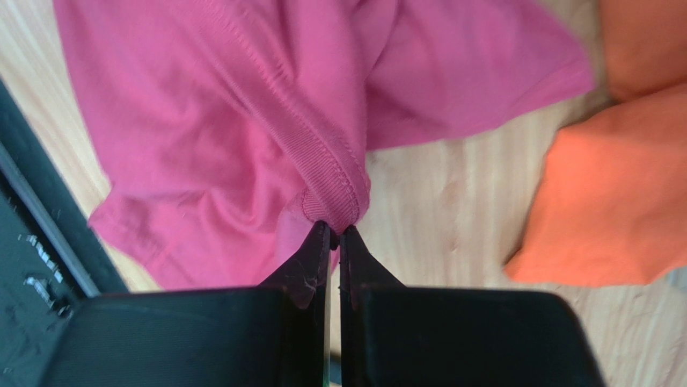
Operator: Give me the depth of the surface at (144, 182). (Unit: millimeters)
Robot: 205
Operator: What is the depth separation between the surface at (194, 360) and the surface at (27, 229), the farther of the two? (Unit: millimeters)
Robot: 209
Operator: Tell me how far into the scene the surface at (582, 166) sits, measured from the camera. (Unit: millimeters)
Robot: 255
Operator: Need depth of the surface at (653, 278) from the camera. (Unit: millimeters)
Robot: 284
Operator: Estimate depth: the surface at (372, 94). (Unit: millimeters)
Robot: 214
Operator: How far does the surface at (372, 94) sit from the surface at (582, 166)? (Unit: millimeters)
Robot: 171
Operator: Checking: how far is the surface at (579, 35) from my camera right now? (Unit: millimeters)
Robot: 224
